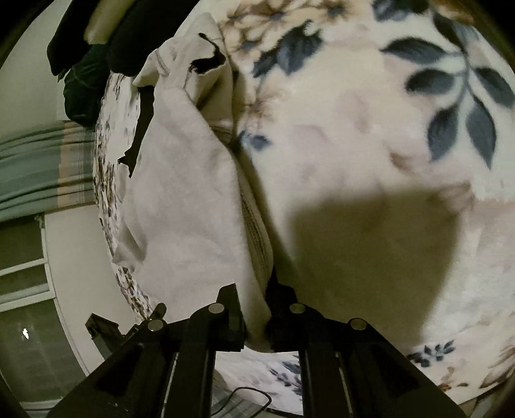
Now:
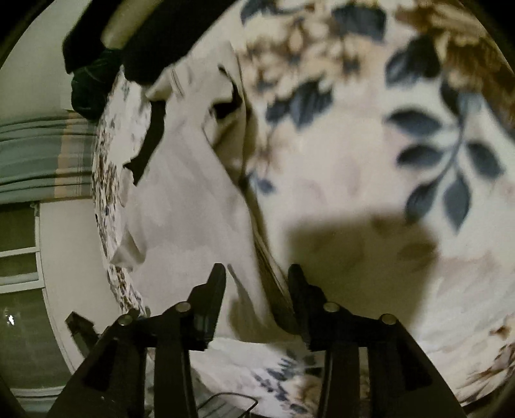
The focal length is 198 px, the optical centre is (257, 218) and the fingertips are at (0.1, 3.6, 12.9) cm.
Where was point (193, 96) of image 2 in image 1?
[177, 69]
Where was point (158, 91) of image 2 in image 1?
[145, 77]
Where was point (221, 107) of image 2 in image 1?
[202, 62]
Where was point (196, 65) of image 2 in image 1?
[178, 42]
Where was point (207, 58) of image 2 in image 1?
[187, 32]
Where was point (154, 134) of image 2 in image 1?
[144, 120]
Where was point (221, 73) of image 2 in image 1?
[201, 38]
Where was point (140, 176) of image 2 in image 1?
[133, 166]
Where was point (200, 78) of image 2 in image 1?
[182, 51]
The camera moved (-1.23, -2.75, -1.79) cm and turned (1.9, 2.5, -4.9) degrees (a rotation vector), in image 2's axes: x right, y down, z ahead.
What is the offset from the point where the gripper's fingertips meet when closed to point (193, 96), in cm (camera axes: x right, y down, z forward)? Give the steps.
In image 1: (177, 69)
Lens distortion: too large to triangulate
Estimated depth ≈ 16.3 cm
Right of the camera ≈ -6.4 cm
Down from the camera ≈ -12.2 cm
From the fingertips = (right, down, depth) - fingertips = (-6.4, -12.2, 16.3) - (0.1, 3.6, 12.9) = (-6.5, -15.8, 3.4) cm
Between the fingers? no
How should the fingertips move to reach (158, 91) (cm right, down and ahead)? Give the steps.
In image 1: (145, 77)
Lens distortion: too large to triangulate
Estimated depth ≈ 20.9 cm
Right of the camera ≈ -13.9 cm
Down from the camera ≈ -17.8 cm
From the fingertips = (right, down, depth) - fingertips = (-13.9, -17.8, 20.9) - (0.1, 3.6, 12.9) = (-14.0, -21.4, 8.0) cm
Between the fingers? no
